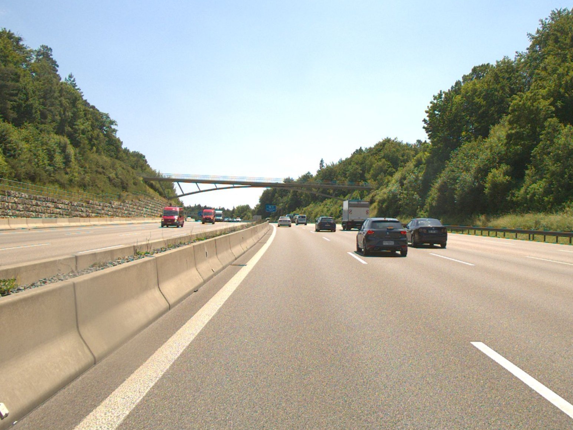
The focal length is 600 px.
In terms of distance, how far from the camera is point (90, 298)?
642 centimetres

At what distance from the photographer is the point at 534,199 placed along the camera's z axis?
56911 mm

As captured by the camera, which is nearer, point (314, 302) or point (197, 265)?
point (314, 302)

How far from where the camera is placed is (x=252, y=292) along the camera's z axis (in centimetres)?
1173

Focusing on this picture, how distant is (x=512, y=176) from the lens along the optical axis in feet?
225

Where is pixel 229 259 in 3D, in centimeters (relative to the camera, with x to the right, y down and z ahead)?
(-170, 129, 1804)

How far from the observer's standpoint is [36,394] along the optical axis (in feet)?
15.7

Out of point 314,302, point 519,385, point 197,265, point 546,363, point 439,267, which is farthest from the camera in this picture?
point 439,267

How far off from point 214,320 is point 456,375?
4.03 m

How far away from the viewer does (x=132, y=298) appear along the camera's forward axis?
8061mm

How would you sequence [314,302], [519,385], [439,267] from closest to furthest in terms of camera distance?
[519,385] → [314,302] → [439,267]

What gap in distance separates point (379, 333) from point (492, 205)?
64.1m

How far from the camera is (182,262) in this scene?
11.6 metres

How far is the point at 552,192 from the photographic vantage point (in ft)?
181

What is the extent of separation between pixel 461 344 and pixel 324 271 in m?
9.43

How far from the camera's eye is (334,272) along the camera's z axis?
52.4ft

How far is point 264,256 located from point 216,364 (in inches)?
619

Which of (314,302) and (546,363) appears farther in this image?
(314,302)

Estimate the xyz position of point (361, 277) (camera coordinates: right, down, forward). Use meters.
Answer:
(1.86, 1.48, 14.85)

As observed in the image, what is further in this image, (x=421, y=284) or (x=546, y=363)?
(x=421, y=284)

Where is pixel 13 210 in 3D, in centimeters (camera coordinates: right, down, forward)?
(-2651, -40, 5961)

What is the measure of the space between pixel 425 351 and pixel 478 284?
23.9ft

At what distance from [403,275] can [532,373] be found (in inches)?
379
